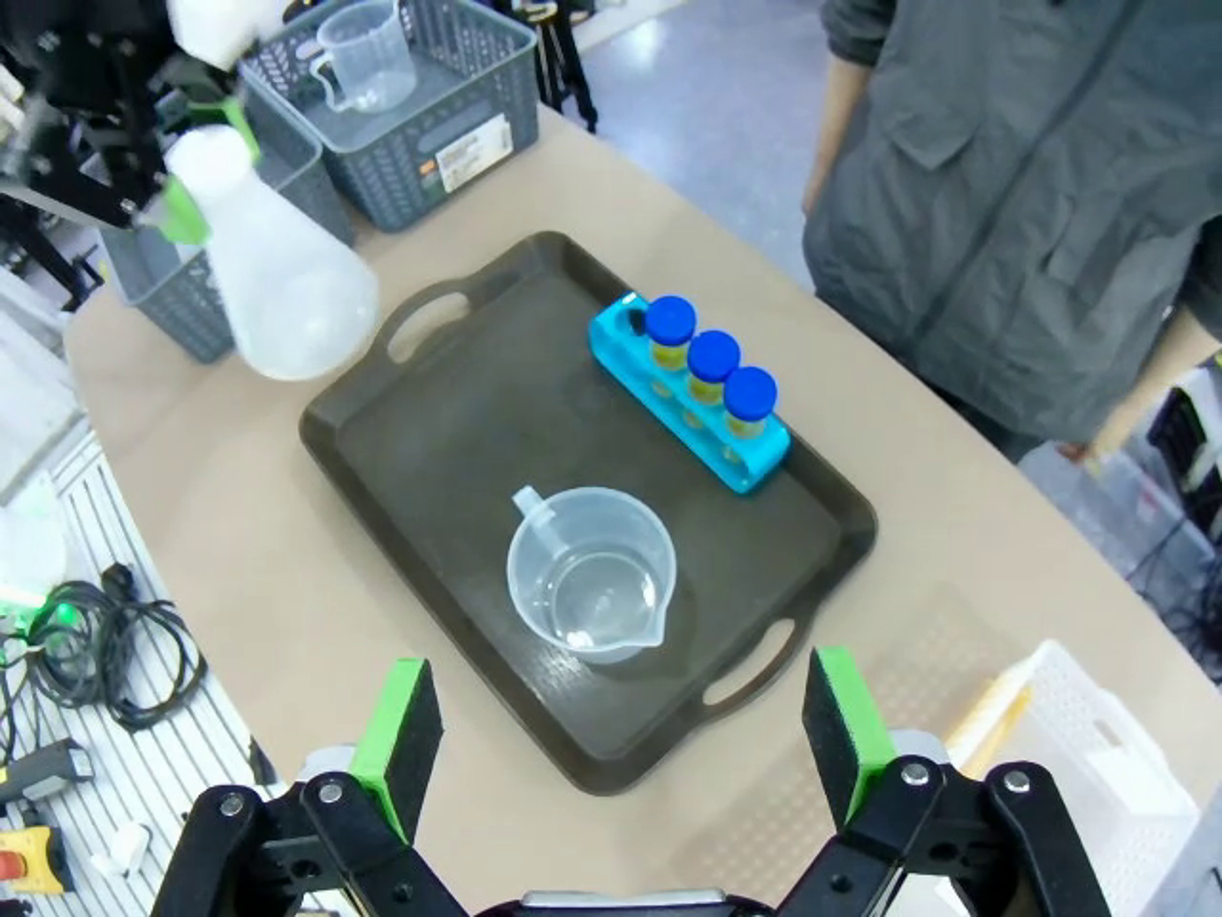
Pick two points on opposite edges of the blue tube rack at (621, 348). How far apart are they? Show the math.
True size: about 17.5 cm
Edge pixels: (603, 311), (773, 471)
Size in the image = sqrt((773 - 603)^2 + (471 - 311)^2) = 233 px
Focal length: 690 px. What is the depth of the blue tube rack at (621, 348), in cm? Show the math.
Distance = focal length * true size / size in the image = 690 * 17.5 / 233 = 51.8 cm
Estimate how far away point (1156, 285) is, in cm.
40.4
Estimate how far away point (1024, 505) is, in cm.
50.0
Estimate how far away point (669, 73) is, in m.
2.020
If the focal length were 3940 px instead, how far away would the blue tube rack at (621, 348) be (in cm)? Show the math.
Distance = focal length * true size / size in the image = 3940 * 17.5 / 233 = 295.9 cm
